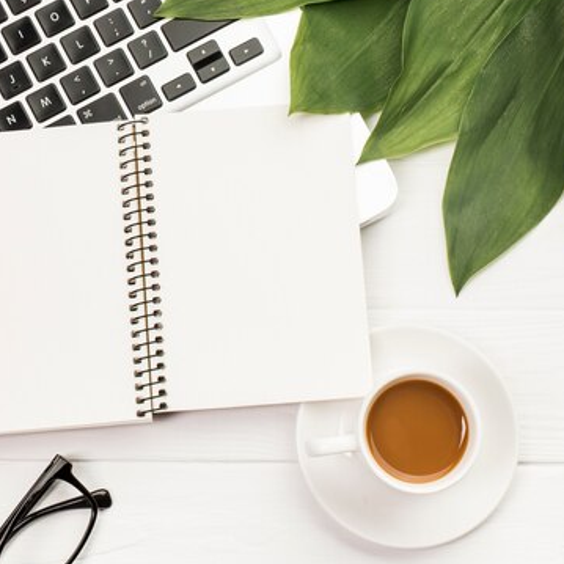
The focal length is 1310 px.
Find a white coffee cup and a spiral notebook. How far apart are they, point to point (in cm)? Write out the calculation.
White coffee cup: at (366, 451), depth ≈ 63.8 cm
Spiral notebook: at (140, 269), depth ≈ 64.3 cm
Difference across the image ≈ 14.2 cm
Depth difference = 64.3 - 63.8 = 0.5 cm
Total distance = √(difference across the image² + depth difference²) = √(14.2² + 0.5²) = 14.2 cm
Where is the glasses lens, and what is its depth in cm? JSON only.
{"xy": [47, 534], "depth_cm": 68.1}
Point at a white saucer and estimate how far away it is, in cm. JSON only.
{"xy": [395, 505], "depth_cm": 66.4}
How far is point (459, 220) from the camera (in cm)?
63.7
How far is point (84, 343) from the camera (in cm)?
63.9
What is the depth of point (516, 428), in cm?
66.2
